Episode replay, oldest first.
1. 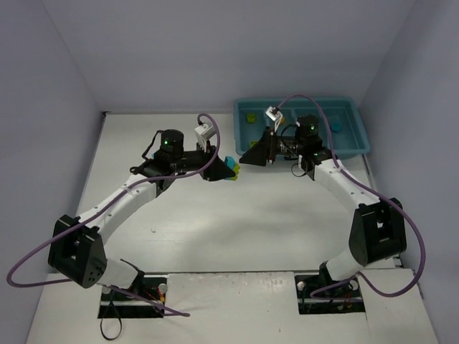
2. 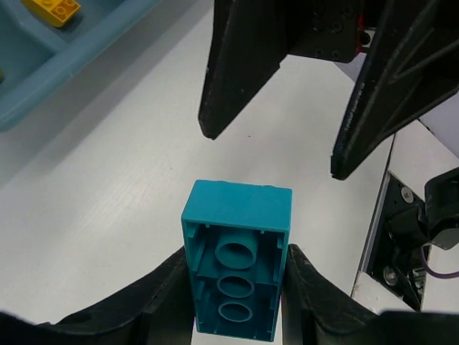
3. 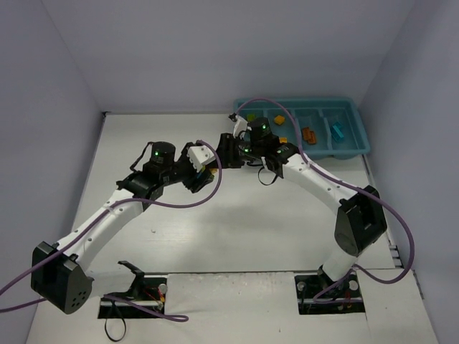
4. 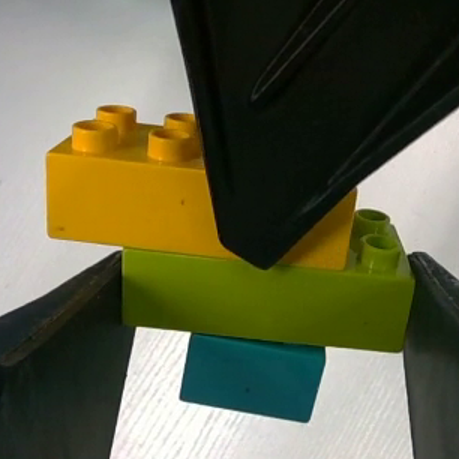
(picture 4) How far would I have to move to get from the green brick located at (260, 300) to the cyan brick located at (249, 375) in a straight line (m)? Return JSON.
{"estimate_m": 0.020}
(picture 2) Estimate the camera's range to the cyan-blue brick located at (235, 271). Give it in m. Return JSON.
{"estimate_m": 0.117}
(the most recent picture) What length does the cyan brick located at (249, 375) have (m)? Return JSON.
{"estimate_m": 0.031}
